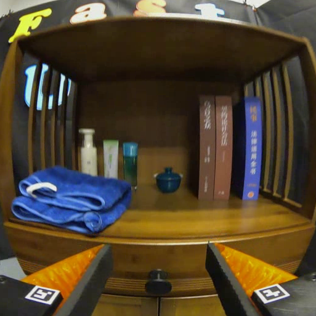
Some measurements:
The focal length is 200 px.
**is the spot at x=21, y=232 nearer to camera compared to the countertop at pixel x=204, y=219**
Yes

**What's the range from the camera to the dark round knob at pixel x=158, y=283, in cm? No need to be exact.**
22 centimeters

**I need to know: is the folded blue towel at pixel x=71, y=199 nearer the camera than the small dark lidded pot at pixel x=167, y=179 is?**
Yes

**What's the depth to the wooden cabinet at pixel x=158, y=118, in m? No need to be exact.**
0.59 meters

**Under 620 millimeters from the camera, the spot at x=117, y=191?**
Yes

